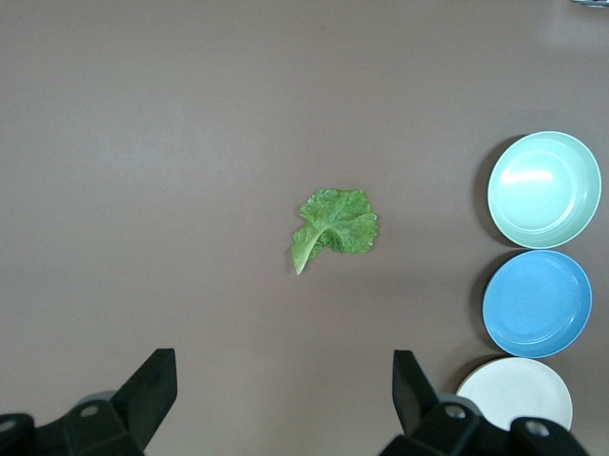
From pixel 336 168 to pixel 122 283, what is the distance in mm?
418

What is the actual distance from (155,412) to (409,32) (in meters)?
0.654

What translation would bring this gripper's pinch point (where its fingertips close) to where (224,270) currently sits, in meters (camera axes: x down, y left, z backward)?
(0.004, 0.134, -0.474)

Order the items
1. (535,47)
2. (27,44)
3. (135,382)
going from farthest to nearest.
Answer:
(535,47) > (27,44) > (135,382)

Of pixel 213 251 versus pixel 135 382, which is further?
pixel 213 251

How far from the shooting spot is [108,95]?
0.592 metres

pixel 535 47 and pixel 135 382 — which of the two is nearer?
pixel 135 382

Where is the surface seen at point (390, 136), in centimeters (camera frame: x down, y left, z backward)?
(-16.2, -14.0, -62.3)

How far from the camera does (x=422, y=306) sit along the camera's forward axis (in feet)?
2.178

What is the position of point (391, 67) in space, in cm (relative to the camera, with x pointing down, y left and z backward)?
(-27.3, -13.9, -60.9)

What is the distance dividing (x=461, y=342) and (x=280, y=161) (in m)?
0.465

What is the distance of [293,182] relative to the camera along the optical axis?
24.61 inches

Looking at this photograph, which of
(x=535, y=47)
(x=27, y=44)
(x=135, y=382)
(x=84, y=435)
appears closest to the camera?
(x=84, y=435)

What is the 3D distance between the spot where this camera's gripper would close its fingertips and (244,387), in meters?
0.560

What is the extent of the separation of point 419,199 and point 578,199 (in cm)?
27.8

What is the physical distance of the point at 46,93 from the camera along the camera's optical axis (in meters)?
0.587

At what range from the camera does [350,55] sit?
0.603m

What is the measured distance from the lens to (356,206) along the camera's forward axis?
0.625m

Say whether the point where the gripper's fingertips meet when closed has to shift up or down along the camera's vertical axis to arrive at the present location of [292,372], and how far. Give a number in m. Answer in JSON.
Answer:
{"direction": "down", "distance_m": 0.194}

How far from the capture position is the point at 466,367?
68.3 cm

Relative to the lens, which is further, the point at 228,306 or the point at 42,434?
the point at 228,306

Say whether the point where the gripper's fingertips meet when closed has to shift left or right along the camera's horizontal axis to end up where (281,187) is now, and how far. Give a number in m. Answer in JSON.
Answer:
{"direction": "left", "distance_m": 0.034}

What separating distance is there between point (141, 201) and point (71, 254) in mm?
151

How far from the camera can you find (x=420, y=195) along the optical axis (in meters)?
0.638

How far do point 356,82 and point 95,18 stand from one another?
0.426 meters

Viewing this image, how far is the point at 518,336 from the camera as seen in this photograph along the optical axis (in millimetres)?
671

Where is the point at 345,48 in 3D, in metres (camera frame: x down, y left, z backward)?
(-0.301, -0.063, -0.601)
